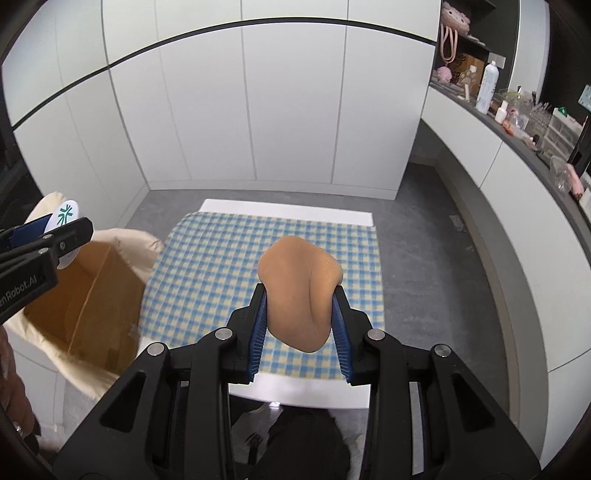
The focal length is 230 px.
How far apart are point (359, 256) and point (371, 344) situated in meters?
0.534

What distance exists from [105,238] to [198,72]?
0.910m

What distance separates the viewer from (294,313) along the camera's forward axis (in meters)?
0.100

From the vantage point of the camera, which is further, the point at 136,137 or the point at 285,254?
the point at 136,137

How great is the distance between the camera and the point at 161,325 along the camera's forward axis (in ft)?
1.449

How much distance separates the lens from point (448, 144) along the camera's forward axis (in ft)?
2.421

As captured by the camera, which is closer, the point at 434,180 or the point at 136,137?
the point at 136,137

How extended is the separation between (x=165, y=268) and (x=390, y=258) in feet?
3.377

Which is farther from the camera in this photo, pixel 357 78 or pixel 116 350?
pixel 357 78

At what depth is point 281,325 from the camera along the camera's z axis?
3.98 inches

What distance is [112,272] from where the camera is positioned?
0.376 m

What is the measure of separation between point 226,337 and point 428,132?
6.739 ft

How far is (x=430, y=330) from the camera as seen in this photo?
0.853 m

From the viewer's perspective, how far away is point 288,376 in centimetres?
39.1

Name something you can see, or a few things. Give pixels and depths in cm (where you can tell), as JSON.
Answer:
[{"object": "cluttered shelf", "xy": [517, 122]}, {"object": "blue-and-yellow checked cloth", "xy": [221, 266], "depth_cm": 55.9}, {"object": "tan makeup sponge", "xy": [300, 293], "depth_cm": 10.3}]

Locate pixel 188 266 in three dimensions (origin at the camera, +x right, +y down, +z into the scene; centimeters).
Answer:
(-28.7, 8.8, 55.5)

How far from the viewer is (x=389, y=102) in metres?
0.934

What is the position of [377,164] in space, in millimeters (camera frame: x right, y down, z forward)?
(470, -404, 1230)
